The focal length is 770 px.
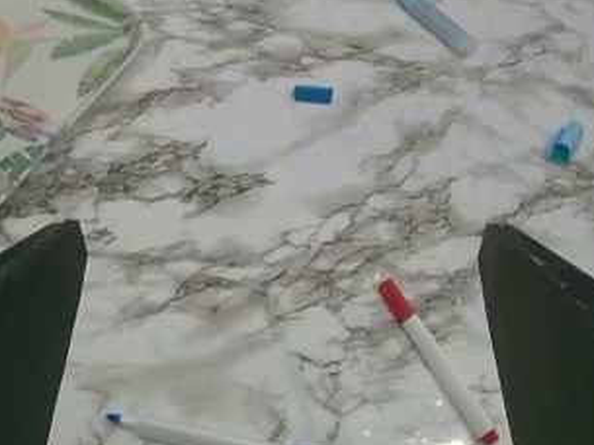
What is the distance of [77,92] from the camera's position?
0.549 m

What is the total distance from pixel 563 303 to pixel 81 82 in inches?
19.87

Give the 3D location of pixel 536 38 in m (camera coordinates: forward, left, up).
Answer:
(0.750, -0.241, 0.186)

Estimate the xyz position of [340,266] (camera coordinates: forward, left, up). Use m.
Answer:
(0.534, -0.030, -0.029)

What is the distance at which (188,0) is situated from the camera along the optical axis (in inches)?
25.29

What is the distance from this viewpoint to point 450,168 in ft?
2.017

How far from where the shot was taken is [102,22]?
0.595m

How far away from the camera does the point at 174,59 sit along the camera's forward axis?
0.600 metres

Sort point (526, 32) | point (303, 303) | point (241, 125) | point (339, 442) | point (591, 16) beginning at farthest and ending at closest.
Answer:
1. point (591, 16)
2. point (526, 32)
3. point (241, 125)
4. point (303, 303)
5. point (339, 442)

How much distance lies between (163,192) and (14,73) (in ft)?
0.459

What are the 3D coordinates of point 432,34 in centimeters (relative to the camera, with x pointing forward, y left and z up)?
(70.7, -12.8, 17.8)

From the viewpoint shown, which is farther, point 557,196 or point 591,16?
point 591,16

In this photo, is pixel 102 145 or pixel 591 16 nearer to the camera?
pixel 102 145

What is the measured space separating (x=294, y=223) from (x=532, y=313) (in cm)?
42.8

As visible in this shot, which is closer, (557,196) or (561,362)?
(561,362)

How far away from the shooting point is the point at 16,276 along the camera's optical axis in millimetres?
120

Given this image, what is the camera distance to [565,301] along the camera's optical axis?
103 mm

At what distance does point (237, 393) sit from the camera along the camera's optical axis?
0.465m

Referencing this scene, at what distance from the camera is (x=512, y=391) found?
131 mm

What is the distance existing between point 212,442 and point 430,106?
34.7cm

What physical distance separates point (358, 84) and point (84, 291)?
293mm

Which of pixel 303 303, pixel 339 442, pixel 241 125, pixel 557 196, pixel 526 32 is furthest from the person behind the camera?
pixel 526 32

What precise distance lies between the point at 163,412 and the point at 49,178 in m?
0.174
